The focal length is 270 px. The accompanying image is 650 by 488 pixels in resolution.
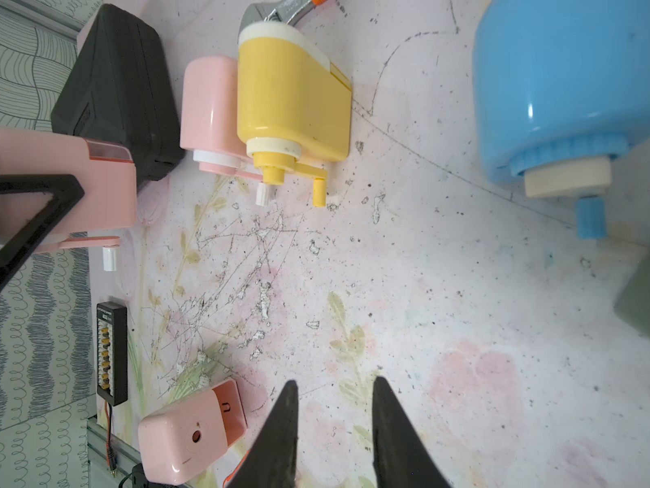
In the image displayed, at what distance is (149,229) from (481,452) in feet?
1.47

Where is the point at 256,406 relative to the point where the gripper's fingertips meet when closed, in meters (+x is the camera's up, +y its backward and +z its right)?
(-0.107, -0.192, -0.074)

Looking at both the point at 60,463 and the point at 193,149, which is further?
the point at 60,463

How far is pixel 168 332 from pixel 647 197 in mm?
468

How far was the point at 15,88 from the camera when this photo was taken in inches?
19.81

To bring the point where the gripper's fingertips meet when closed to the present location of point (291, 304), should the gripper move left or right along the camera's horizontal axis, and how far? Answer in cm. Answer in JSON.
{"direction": "left", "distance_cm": 3.4}

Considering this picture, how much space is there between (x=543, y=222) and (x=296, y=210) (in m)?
0.18

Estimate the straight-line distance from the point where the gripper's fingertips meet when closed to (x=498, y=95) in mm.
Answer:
117

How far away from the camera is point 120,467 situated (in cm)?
47.2

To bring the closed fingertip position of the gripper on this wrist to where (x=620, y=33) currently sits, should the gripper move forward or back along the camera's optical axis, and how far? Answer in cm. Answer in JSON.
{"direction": "back", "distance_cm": 1.9}

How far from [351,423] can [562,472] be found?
5.32 inches

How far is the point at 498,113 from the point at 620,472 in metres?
0.18

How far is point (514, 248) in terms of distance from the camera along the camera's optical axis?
162 millimetres

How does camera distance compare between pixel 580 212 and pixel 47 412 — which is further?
pixel 47 412

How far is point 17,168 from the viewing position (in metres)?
0.17

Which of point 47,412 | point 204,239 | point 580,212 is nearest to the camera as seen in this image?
point 580,212

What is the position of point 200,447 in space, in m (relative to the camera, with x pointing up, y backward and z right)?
(-0.165, -0.243, -0.108)

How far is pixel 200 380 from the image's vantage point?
0.34 meters

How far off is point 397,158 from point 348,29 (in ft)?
0.36

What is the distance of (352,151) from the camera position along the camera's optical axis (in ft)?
0.72

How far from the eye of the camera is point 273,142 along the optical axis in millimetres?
165

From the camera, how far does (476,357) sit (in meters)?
0.17

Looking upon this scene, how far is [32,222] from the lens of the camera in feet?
0.58

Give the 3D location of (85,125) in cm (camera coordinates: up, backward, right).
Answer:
(14.3, -35.5, -30.7)

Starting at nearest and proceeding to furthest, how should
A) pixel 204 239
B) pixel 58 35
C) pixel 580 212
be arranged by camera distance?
pixel 580 212, pixel 204 239, pixel 58 35

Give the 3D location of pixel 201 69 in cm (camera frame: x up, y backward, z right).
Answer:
(11.8, -19.7, -8.9)

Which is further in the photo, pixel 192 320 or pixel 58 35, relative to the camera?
pixel 58 35
